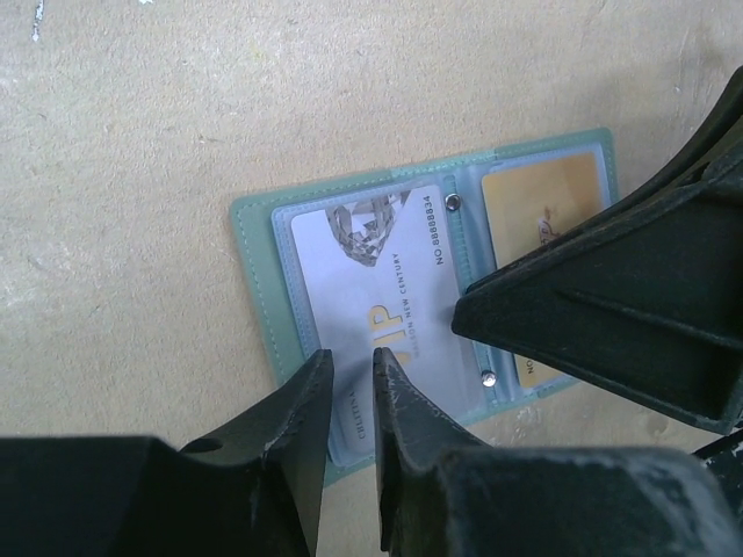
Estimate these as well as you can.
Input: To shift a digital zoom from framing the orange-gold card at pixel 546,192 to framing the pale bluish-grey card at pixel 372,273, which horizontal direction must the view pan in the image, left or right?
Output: Left
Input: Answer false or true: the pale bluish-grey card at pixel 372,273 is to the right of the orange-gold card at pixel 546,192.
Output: False
